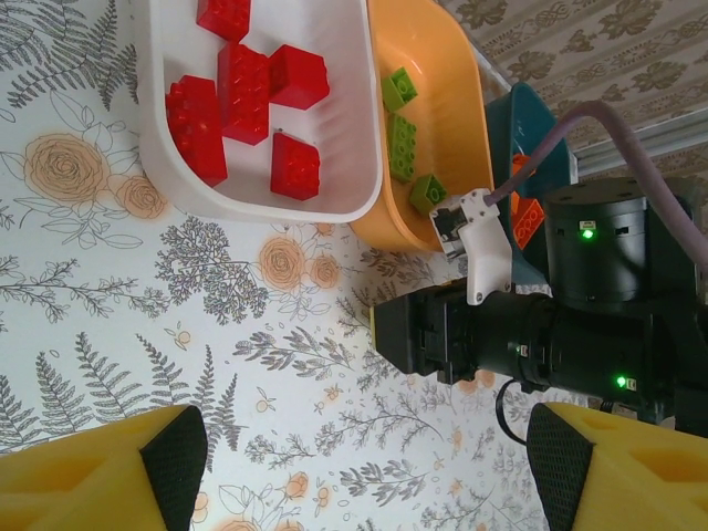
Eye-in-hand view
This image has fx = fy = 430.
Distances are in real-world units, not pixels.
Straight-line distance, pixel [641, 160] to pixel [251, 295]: 0.24 m.
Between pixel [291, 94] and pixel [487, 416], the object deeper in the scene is pixel [487, 416].
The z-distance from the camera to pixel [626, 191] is 0.21 m.
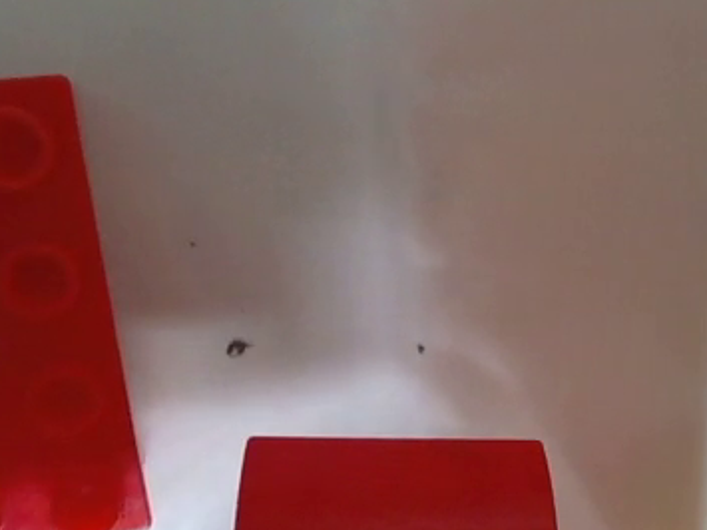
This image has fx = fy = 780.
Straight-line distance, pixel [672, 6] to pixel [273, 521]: 0.12 m.
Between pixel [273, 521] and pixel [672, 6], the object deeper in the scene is pixel [672, 6].
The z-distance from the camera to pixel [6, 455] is 0.10 m.
